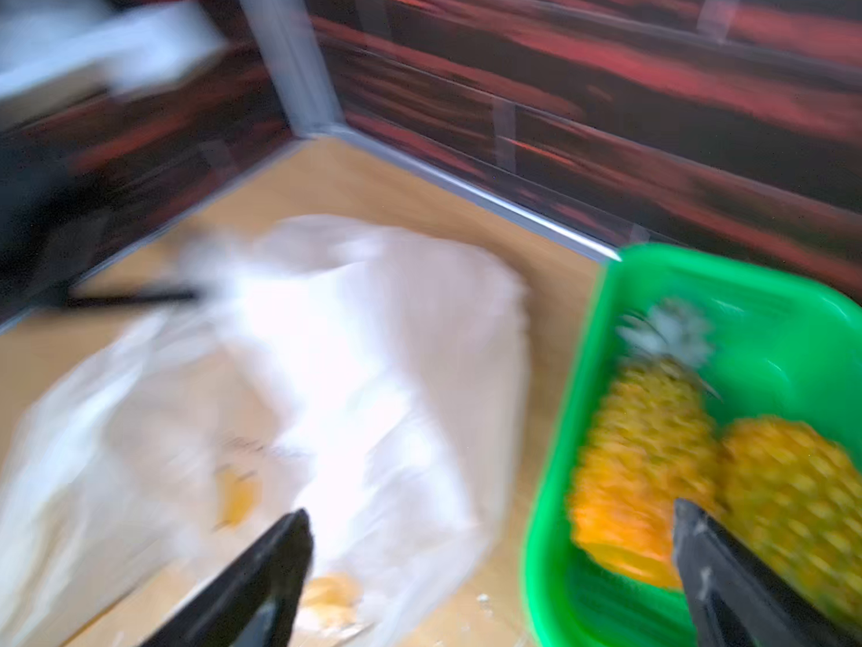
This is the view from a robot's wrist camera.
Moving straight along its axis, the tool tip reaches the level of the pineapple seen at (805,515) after 12 centimeters.
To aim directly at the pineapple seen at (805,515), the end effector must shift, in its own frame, down.
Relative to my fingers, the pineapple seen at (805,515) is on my right.
